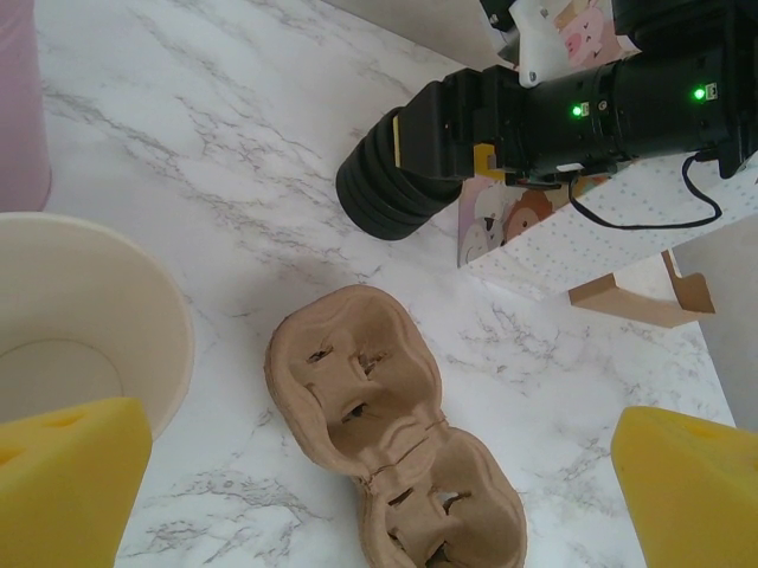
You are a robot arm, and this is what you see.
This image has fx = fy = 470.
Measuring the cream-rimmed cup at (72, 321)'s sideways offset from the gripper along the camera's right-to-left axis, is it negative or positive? positive
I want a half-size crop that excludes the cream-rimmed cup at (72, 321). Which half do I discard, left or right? left
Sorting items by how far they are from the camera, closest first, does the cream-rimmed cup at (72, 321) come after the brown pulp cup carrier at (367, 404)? no
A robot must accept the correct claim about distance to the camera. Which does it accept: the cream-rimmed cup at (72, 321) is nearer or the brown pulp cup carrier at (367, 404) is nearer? the cream-rimmed cup is nearer
